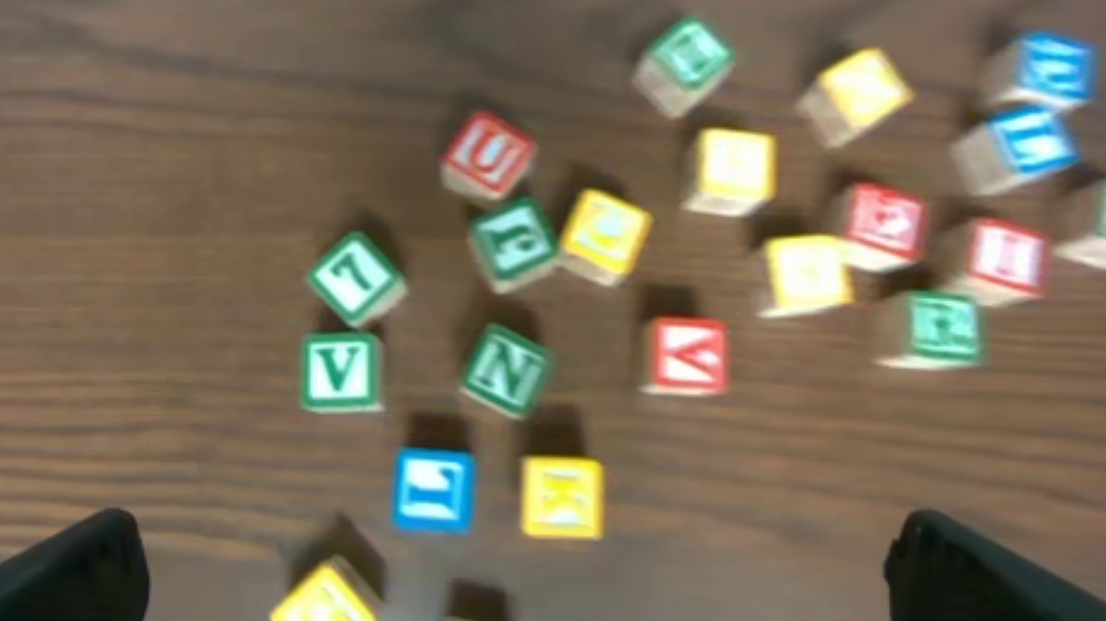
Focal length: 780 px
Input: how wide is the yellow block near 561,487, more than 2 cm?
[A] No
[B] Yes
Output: B
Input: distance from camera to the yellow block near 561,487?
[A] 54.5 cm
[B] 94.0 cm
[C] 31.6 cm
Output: C
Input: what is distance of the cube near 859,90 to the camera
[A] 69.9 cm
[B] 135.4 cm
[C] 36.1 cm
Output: C
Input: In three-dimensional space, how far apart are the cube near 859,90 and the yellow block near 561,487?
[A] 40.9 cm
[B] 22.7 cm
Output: B
